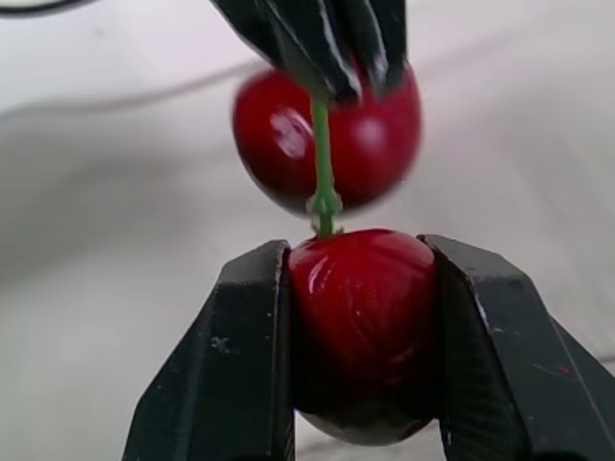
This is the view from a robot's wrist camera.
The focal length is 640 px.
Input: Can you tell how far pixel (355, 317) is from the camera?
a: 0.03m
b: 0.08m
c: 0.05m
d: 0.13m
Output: b
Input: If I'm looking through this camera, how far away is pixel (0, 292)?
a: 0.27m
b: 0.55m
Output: a
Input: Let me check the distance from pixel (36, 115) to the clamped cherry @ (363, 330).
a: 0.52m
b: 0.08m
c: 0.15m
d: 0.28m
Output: d
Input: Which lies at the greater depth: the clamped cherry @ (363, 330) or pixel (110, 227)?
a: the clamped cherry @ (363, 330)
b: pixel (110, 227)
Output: b
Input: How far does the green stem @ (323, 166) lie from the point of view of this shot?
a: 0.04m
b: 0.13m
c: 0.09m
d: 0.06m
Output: c
